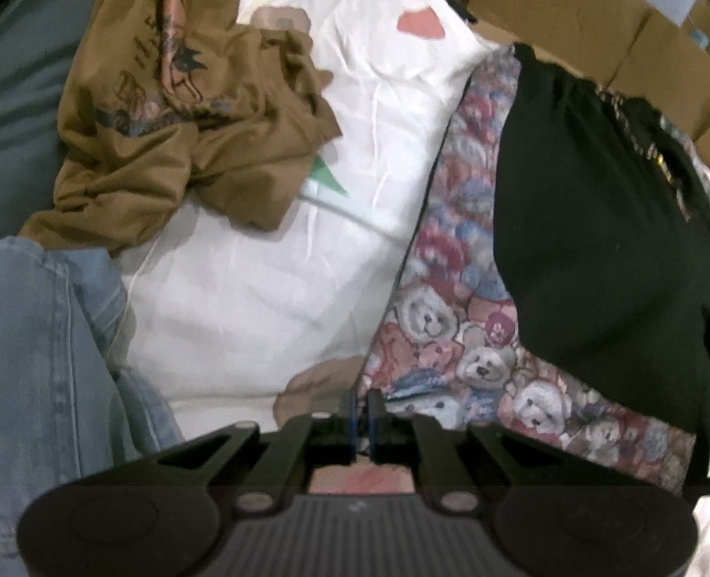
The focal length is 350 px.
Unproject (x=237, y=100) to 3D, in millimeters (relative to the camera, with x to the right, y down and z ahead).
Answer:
(-95, -155, 245)

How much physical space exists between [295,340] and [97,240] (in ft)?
0.584

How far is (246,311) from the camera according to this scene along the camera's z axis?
0.784 ft

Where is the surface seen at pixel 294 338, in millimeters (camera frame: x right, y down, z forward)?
(-41, 34, 235)

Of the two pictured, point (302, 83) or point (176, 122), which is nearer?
point (176, 122)

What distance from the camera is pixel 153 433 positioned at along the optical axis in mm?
190

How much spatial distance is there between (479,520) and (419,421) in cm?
5.1

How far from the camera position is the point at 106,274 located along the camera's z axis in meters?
0.206

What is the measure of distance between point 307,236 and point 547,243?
19.6 centimetres

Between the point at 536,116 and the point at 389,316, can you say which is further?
the point at 536,116

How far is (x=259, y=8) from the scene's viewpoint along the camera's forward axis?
339 millimetres

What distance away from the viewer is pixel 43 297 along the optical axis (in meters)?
0.143

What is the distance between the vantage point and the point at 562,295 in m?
0.243

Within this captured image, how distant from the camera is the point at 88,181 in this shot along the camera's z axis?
0.757 feet

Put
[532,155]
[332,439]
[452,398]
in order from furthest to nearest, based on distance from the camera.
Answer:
[532,155]
[452,398]
[332,439]

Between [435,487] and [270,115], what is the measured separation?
0.925ft

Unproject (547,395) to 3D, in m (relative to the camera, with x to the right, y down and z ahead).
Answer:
(0.141, 0.077, 0.219)

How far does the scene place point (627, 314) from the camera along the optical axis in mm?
238

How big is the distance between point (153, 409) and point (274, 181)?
18.7 cm

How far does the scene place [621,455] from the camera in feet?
0.649

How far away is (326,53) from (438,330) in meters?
0.321

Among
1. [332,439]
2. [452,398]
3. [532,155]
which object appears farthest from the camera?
[532,155]
